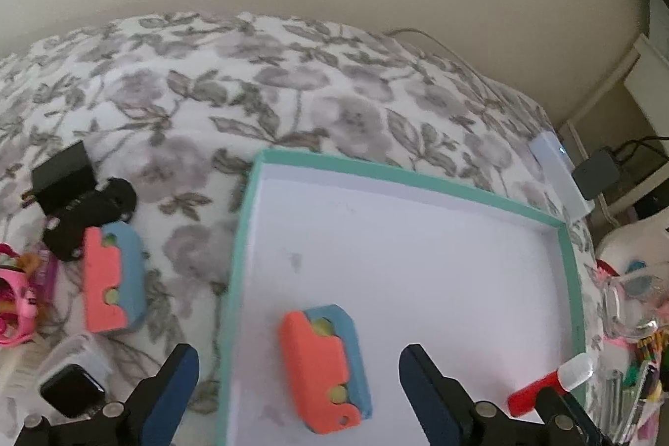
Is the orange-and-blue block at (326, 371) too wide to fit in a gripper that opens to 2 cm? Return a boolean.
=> True
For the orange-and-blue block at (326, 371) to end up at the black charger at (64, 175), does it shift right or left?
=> Left
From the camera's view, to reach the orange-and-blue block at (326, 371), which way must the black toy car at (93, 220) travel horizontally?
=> Right
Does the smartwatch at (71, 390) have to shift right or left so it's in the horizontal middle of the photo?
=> Right
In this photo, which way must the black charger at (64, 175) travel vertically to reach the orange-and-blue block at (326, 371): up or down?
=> Down
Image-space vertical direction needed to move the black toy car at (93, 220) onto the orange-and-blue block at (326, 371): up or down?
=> Down
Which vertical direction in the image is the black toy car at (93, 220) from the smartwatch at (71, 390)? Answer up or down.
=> Up
